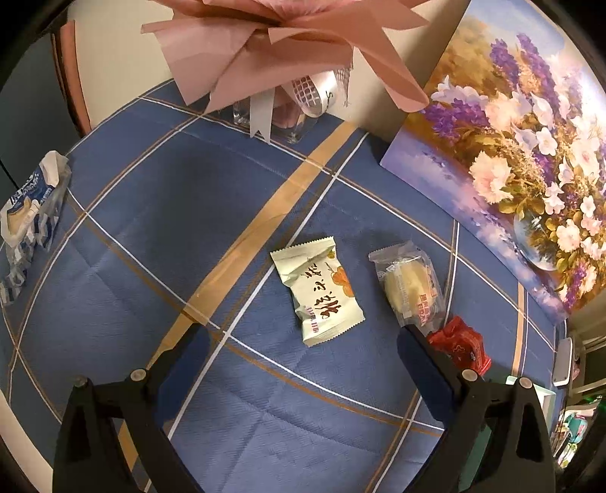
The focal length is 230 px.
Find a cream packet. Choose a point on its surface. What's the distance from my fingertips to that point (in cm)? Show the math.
Where the fingertips would meet: pixel (301, 320), depth ≈ 13.1 cm
Cream packet: pixel (327, 307), depth ≈ 19.2 cm
Forward = object depth - fingertip depth = 19.2 - 13.1 = 6.1 cm
Right of the fingertips ≈ 2.1 cm
Down from the fingertips ≈ 0.5 cm
Distance = √(forward² + right² + down²) = √(6.1² + 2.1² + 0.5²) = 6.5 cm
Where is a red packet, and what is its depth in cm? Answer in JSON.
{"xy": [457, 339], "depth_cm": 18.5}
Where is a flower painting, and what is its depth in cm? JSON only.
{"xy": [480, 134], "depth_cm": 20.7}
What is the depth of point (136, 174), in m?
0.228
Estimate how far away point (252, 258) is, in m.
0.217
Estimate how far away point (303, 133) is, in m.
0.310
